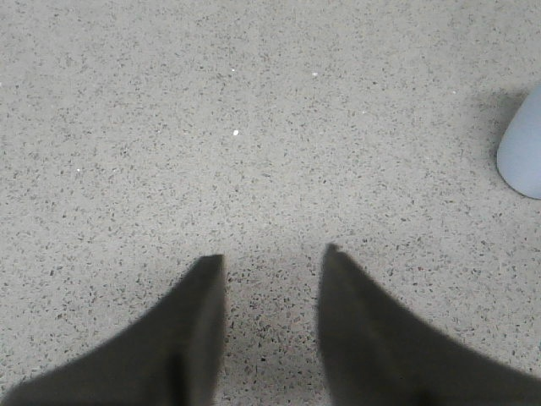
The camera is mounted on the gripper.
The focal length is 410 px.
Who's closer to the camera, the spot at pixel <52, 161> or the spot at pixel <340, 376>?
Answer: spot at pixel <340, 376>
Tell me the distance between the camera and the spot at pixel <239, 224>. Use inches.
Answer: 11.0
Could you estimate how far the spot at pixel <86, 86> is from the camera? Use inches.
Answer: 12.8
Distance of the spot at pixel <52, 161> relative to the spot at pixel <340, 376>? Use inches.
Answer: 10.6
Say whether the spot at pixel <150, 208> is located less than 20 in from the camera that shot this. Return a boolean.
Answer: True
camera to the spot at pixel <494, 140> distance pls
Use inches.
Answer: 12.4
